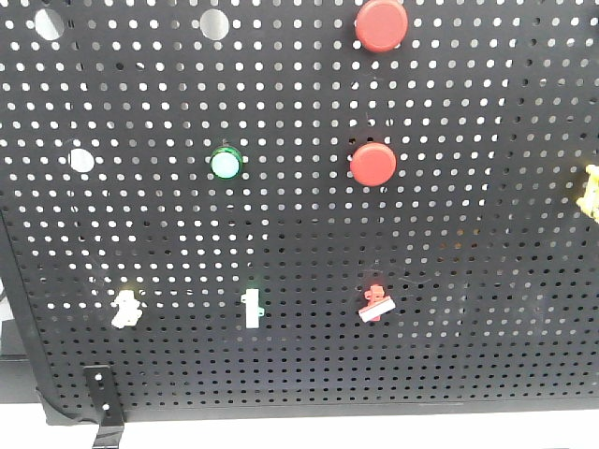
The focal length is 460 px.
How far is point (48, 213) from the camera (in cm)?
43.0
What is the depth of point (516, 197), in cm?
43.6
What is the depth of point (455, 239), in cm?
45.5
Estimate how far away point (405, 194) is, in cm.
42.7
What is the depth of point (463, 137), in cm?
40.8
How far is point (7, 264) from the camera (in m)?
0.450
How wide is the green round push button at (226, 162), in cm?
2.7
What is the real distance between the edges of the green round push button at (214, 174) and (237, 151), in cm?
2.8
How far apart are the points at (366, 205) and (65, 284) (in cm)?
31.2
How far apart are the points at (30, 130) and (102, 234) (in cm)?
10.9
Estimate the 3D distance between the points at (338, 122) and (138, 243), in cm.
22.2
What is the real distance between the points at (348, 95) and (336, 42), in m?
0.044
